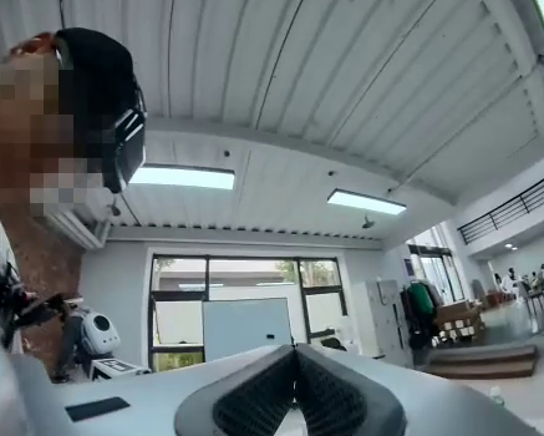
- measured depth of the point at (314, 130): 167.2 cm
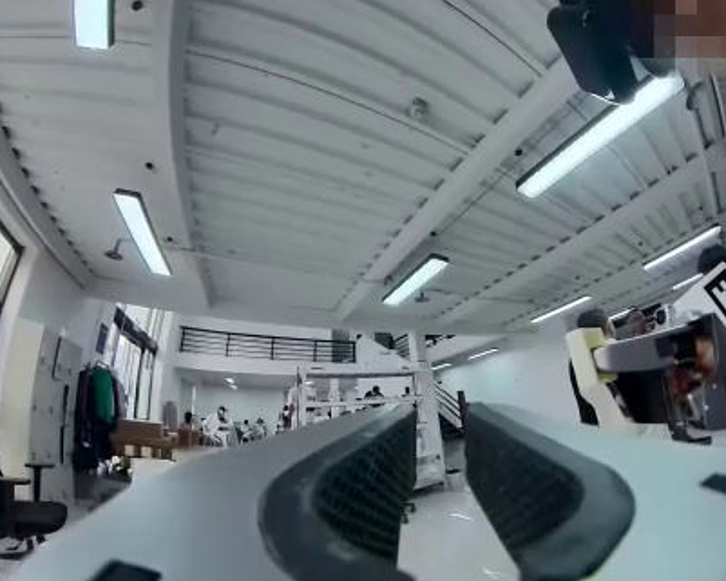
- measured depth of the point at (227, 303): 402.6 cm
